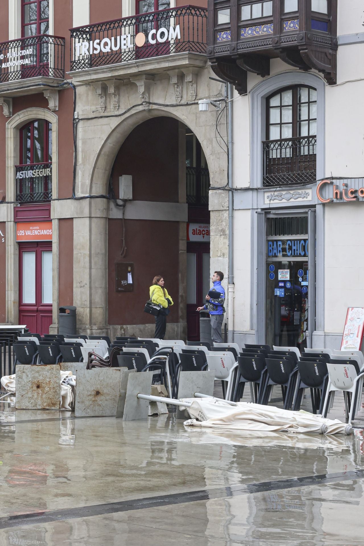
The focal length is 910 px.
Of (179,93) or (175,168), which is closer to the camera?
(179,93)

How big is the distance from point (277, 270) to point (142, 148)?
21.0ft

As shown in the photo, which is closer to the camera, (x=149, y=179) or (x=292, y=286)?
(x=292, y=286)

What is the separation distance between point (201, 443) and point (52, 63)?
16.2 meters

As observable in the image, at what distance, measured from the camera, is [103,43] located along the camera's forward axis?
2211 centimetres

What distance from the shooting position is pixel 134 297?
24141 mm

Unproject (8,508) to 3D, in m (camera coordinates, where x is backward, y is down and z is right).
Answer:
(-6.98, 1.80, -1.33)

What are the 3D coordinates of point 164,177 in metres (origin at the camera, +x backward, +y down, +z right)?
(-24.91, -2.61, -0.47)

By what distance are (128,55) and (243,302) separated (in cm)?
662

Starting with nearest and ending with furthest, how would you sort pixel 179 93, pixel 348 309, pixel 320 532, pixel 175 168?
pixel 320 532 < pixel 348 309 < pixel 179 93 < pixel 175 168

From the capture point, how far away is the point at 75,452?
31.1 feet

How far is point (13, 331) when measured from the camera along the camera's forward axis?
1720 cm

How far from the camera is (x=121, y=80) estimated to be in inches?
878

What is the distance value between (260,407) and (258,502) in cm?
415

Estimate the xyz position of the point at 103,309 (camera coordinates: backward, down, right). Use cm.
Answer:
(-2330, 94, -201)

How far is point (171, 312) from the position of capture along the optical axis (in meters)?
24.8

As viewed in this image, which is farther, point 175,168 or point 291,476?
point 175,168

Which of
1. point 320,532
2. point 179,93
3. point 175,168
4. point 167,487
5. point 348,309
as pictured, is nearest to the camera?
point 320,532

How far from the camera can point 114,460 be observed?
9.01m

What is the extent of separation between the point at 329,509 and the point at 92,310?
16.6m

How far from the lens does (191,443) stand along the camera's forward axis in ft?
33.2

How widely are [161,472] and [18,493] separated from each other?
1.47 meters

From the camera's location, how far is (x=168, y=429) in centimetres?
1111
